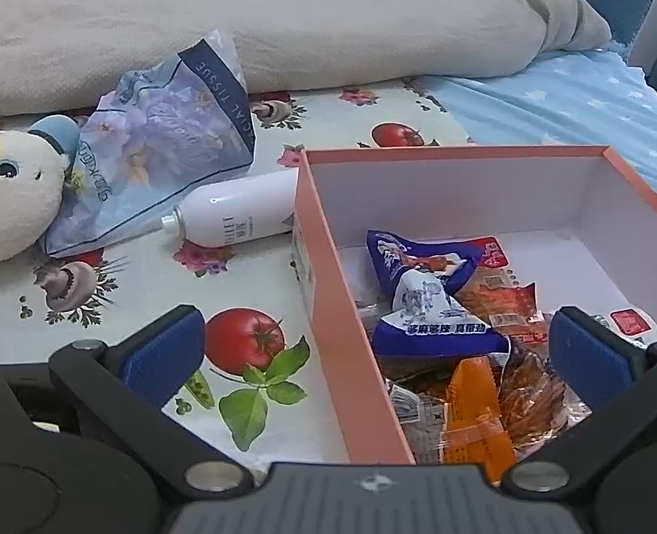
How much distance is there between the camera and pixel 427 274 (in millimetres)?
424

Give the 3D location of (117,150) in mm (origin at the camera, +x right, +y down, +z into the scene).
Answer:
(-205, -106, 496)

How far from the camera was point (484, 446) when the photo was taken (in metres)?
0.350

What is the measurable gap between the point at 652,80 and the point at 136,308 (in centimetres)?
260.6

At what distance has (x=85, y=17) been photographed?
654mm

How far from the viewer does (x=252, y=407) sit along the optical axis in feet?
1.342

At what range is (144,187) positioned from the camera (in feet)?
1.683

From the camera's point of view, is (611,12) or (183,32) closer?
(183,32)

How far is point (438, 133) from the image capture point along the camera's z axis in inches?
27.54

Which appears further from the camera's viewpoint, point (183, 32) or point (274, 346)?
point (183, 32)

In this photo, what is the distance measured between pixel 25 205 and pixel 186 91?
0.194 metres

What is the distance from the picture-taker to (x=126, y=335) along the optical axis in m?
0.436

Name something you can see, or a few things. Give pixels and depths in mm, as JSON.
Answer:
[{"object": "bed", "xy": [638, 104], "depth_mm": 878}]

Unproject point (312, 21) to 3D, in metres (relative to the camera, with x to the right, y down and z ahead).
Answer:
(-0.027, -0.339, 0.712)

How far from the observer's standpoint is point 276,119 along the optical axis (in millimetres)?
674

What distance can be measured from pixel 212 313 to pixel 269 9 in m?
0.468

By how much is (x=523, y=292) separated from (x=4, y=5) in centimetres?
77.6

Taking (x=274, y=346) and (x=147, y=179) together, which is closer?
(x=274, y=346)
